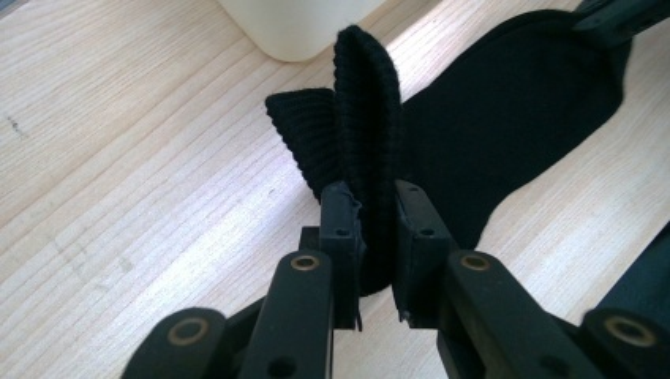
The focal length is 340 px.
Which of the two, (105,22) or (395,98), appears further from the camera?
(105,22)

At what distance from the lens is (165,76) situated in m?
0.200

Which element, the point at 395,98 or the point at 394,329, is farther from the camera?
the point at 394,329

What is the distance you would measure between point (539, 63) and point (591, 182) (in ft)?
0.261

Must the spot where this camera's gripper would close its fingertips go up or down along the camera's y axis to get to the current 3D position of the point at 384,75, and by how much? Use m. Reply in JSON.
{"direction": "up", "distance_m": 0.039}

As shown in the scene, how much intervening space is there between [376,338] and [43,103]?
0.750 feet

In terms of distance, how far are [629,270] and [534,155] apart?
9.6 centimetres

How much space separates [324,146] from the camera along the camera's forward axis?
0.107m

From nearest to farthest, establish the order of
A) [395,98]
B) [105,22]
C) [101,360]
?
[395,98] → [101,360] → [105,22]

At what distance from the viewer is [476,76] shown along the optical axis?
0.206 meters

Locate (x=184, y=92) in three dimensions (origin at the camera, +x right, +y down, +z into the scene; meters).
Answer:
(-0.088, -0.057, 0.199)

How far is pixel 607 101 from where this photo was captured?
211 mm

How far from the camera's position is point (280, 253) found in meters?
0.190

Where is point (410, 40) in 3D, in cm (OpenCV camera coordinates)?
(4.7, -9.4, 21.5)

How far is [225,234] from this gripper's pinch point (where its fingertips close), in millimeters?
105

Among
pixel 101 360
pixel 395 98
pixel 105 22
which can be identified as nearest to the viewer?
pixel 395 98

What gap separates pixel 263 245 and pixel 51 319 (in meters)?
0.115

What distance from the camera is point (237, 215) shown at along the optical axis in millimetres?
192

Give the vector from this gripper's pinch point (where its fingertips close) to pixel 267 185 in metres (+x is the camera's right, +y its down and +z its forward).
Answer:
(-0.048, -0.010, 0.082)

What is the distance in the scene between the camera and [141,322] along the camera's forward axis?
0.180 m

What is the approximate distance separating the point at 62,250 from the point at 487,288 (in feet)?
0.693

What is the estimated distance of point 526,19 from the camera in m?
0.211

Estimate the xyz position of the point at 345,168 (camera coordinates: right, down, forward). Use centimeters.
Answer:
(0.3, -0.6, 9.6)

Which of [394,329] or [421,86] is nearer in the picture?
[394,329]

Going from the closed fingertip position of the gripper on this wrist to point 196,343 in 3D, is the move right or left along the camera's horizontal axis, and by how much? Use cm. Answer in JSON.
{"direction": "left", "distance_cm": 3.2}

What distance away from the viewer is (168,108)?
197mm

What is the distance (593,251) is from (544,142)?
7.1 cm
